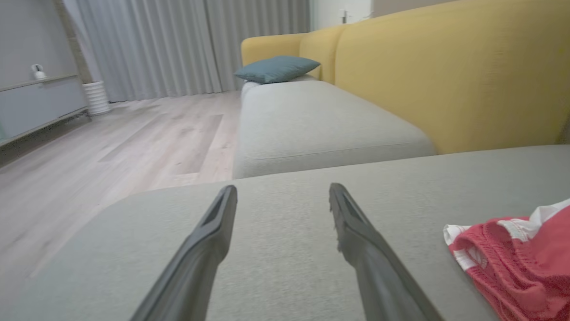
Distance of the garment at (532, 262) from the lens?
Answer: roughly 18.1 cm
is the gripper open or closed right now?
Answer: it's open
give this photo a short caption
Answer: gripper over a sofa with red and white fabric
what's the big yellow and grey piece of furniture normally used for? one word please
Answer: sitting
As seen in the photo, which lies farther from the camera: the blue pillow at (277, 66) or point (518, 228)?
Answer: the blue pillow at (277, 66)
